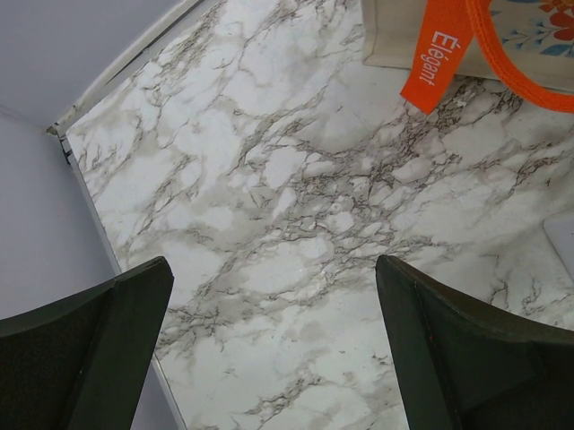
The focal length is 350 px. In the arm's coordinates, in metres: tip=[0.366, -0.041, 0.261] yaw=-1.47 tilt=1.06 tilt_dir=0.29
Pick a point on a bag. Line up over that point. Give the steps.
Bag: pixel (534, 29)
Spot straight below the gripper: (354, 270)
Error right in the image ≈ 0.175 m
Error up in the image ≈ 0.212 m
Image right, in the arm's axes = (cos(yaw), sin(yaw)) = (cos(-1.47), sin(-1.47)) = (0.101, -0.995)
Image up, in the arm's axes = (-sin(yaw), cos(yaw)) = (0.995, 0.101)
Move = error right · image right + error up · image up = 0.175 · (0.101, -0.995) + 0.212 · (0.995, 0.101) = (0.229, -0.153) m
New position = tip + move = (0.366, -0.041) + (0.229, -0.153) = (0.595, -0.194) m
Length of the move = √(0.229² + (-0.153)²) = 0.275 m
Already lined up (within 0.02 m)? 0.275 ≥ 0.02, so no
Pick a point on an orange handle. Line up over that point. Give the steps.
Orange handle: pixel (529, 90)
Spot straight below the gripper: (354, 270)
Error right in the image ≈ 0.144 m
Error up in the image ≈ 0.124 m
Image right, in the arm's axes = (cos(yaw), sin(yaw)) = (cos(-1.47), sin(-1.47)) = (0.101, -0.995)
Image up, in the arm's axes = (-sin(yaw), cos(yaw)) = (0.995, 0.101)
Move = error right · image right + error up · image up = 0.144 · (0.101, -0.995) + 0.124 · (0.995, 0.101) = (0.138, -0.131) m
New position = tip + move = (0.366, -0.041) + (0.138, -0.131) = (0.504, -0.172) m
Length of the move = √(0.138² + (-0.131)²) = 0.190 m
Already lined up (within 0.02 m)? 0.190 ≥ 0.02, so no
